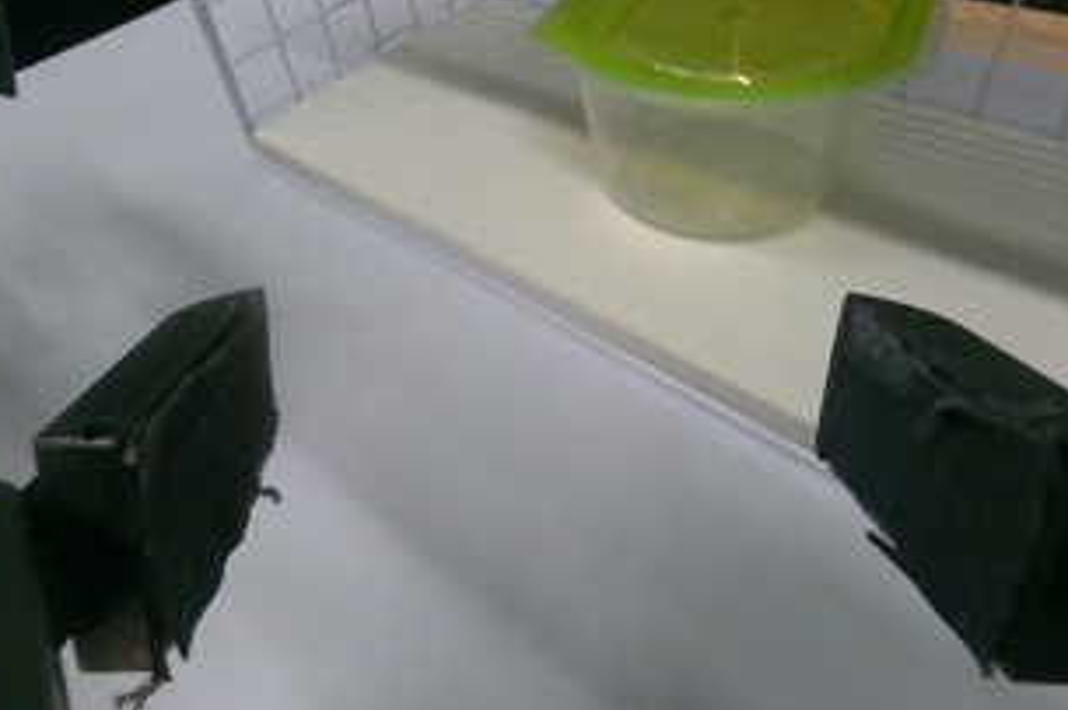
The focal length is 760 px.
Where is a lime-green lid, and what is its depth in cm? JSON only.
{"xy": [716, 15], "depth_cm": 23.4}
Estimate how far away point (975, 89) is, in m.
0.295
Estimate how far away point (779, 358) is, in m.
0.207
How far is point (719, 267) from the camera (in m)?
0.234
